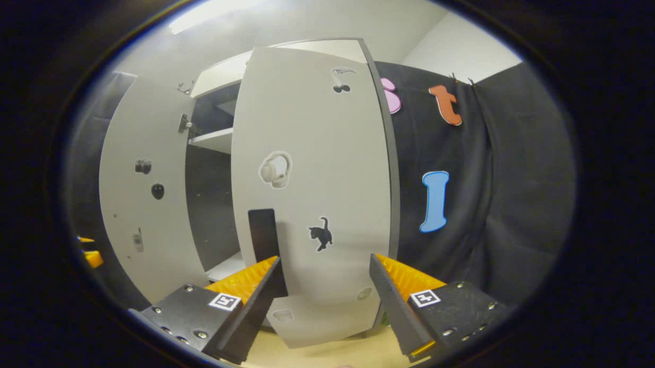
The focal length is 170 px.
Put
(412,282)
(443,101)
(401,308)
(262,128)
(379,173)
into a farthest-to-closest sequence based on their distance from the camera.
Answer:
(443,101) → (379,173) → (262,128) → (412,282) → (401,308)

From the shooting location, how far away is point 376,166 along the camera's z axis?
0.277 meters

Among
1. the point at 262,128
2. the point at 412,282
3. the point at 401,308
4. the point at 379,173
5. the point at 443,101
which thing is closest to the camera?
the point at 401,308

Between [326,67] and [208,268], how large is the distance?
674 millimetres

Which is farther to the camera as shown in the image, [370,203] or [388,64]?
[388,64]

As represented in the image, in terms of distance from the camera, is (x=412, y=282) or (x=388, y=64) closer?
(x=412, y=282)

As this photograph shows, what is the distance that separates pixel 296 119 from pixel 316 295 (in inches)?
13.80

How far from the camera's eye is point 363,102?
276mm

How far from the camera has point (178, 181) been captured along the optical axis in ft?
1.009

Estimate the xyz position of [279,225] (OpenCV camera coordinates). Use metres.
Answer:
(-0.071, 0.070, 0.241)

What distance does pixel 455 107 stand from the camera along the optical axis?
2.092 feet

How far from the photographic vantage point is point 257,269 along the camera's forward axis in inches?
4.52

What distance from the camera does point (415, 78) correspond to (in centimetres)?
64.8

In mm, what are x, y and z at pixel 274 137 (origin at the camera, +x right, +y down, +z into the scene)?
(-78, -78, 234)

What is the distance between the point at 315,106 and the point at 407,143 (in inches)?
21.44

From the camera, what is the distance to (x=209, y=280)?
13.56 inches

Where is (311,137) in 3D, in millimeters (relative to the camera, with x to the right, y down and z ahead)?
(-25, -82, 252)

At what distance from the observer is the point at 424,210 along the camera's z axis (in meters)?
0.659

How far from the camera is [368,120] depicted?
0.277 metres

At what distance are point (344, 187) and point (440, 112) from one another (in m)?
0.778

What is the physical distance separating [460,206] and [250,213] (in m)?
0.881

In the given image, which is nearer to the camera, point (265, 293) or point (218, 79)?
point (265, 293)

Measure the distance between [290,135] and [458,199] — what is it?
81.9 cm
